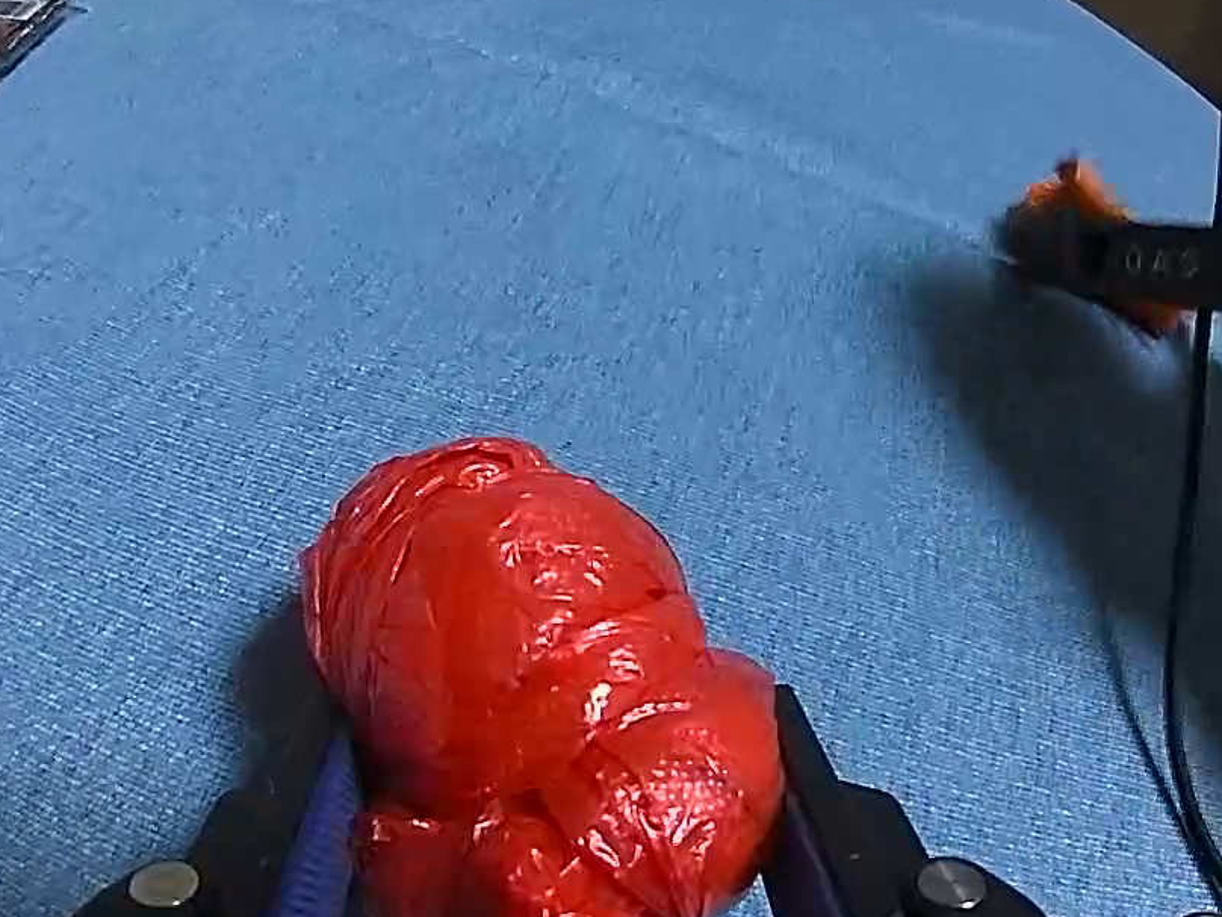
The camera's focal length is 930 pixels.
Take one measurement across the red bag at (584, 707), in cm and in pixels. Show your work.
Physical size ≈ 4.7 cm
Edge pixels: (361, 755), (760, 670)
Size in pixels = √((760 - 361)² + (755 - 670)²) = 408 px
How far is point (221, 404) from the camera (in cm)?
18.7
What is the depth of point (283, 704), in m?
0.151
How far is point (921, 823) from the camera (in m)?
0.155
